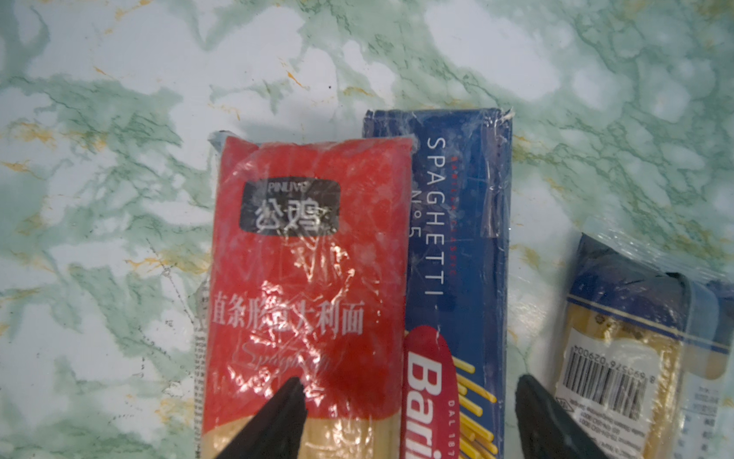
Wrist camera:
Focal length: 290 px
- Which of the red bag seen at (312, 265) and pixel (541, 42) is the camera farther from?
- pixel (541, 42)
- In this picture, how far from the camera is the slim text-covered bag seen at (636, 347)?
- about 11.7 centimetres
- How much distance lies between pixel (298, 17) and the dark blue Barilla box seen at (460, 242), point to point?
- about 16.1 centimetres
- Is it pixel (260, 247) or pixel (298, 17) that's farther from the camera?
- pixel (298, 17)
- Quick one: depth of the dark blue Barilla box seen at (460, 242)?
- about 13.0 centimetres
